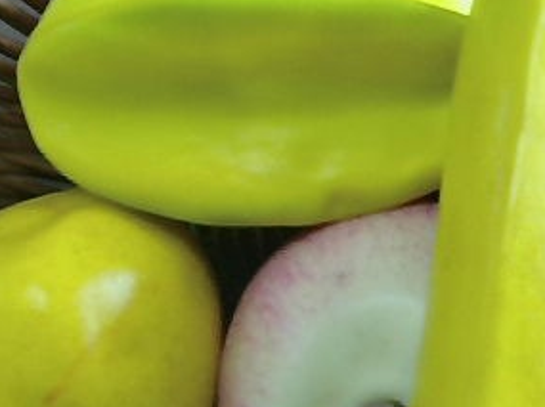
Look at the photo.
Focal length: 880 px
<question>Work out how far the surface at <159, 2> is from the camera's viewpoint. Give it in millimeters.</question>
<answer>172 mm</answer>
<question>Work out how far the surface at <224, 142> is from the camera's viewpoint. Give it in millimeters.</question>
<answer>177 mm</answer>
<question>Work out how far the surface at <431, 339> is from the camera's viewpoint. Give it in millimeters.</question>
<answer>138 mm</answer>
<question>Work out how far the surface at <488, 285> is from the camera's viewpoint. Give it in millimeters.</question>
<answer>129 mm</answer>
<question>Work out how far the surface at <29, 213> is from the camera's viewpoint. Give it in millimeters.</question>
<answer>187 mm</answer>
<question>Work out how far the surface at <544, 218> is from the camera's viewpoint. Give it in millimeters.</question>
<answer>129 mm</answer>
